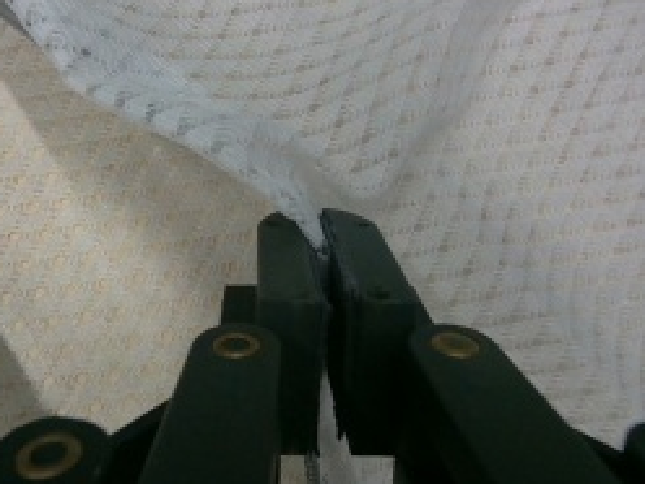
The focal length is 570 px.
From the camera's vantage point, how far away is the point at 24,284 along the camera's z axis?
0.437 feet

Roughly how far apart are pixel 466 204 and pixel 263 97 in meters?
0.06

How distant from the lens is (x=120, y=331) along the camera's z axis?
0.14 m

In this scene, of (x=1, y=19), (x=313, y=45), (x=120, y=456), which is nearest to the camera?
(x=120, y=456)

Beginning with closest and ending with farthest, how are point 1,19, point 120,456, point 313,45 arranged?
point 120,456, point 1,19, point 313,45

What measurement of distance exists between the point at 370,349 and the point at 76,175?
0.09 m

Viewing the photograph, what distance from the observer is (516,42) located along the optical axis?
154 millimetres

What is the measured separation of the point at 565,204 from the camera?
0.15m

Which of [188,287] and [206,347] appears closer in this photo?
[206,347]

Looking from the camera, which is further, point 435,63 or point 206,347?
point 435,63

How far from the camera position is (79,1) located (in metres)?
0.11

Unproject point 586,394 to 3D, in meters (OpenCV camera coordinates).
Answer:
(0.067, 0.039, 0.154)

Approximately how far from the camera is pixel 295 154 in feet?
0.43

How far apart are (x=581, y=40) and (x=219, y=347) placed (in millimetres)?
133

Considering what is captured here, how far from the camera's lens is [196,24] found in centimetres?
13.7

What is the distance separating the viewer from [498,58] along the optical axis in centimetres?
15.4

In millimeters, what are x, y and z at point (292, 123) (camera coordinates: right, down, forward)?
(-7, -29, 136)

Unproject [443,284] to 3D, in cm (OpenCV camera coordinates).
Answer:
(3.1, 1.1, 15.3)

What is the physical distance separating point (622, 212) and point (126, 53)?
128mm

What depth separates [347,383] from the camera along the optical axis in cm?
8.1

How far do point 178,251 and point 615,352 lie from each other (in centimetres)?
11.4

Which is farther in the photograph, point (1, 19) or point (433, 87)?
point (433, 87)

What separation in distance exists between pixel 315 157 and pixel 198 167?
0.03 metres
